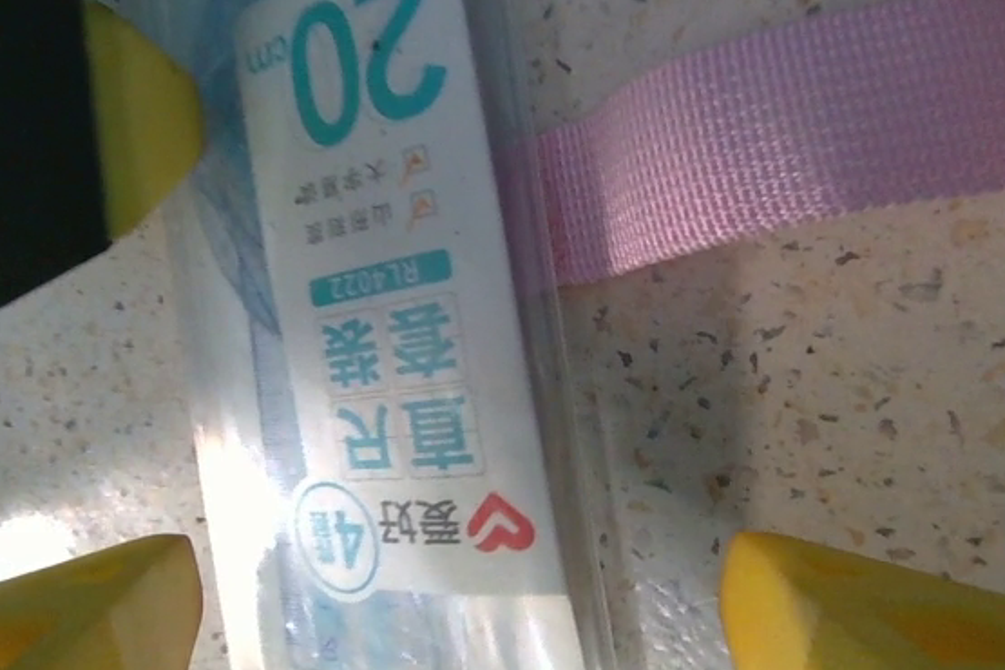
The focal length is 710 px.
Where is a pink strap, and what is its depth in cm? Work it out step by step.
Position in the image: (882, 105)
Endpoints: (769, 32), (811, 218)
Apparent span = sqrt((811 - 769)^2 + (218 - 32)^2) = 191 px
Actual span ≈ 2.7 cm
Distance = focal length * actual span / apparent span = 710 * 2.7 / 191 = 10.0 cm
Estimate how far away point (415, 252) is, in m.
0.122
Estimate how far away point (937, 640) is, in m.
0.071
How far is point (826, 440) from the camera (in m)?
0.100
